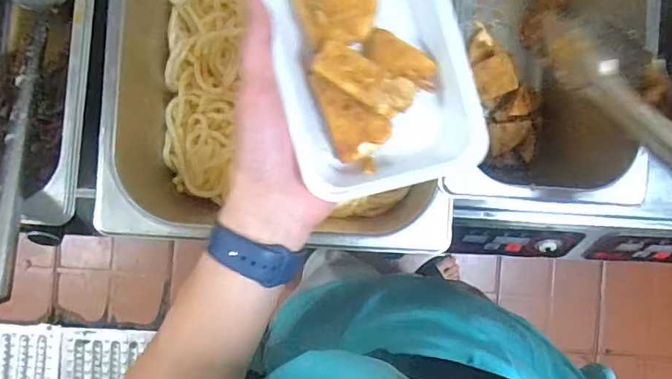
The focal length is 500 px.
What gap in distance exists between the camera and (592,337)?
1.372 m

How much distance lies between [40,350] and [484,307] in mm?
1451

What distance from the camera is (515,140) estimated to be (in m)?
0.505

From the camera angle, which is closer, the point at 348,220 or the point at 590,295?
the point at 348,220

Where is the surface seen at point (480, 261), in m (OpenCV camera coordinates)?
(0.406, 0.199, 1.379)

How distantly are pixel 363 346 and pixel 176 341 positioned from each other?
0.417 ft

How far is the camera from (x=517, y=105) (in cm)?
49.3

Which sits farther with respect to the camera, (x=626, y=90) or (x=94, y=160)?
(x=94, y=160)

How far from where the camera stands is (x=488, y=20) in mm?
520

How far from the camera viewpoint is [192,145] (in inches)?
18.02

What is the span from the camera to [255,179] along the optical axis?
298mm

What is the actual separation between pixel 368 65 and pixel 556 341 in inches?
52.56

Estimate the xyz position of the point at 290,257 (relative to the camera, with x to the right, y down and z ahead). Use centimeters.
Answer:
(-2.7, 4.2, 31.4)

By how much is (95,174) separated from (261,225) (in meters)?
0.157

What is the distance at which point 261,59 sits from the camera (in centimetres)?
28.9

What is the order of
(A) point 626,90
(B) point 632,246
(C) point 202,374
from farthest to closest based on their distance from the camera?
1. (B) point 632,246
2. (C) point 202,374
3. (A) point 626,90

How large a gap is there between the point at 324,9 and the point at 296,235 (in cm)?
14.3

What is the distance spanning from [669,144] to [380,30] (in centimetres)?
18.4

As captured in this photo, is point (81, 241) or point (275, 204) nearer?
point (275, 204)

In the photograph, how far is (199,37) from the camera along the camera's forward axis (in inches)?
17.65

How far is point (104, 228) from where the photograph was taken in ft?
1.244

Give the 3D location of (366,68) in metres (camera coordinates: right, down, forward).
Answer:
(0.020, -0.074, 0.303)

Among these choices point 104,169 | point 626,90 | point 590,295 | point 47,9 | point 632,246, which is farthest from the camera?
point 590,295
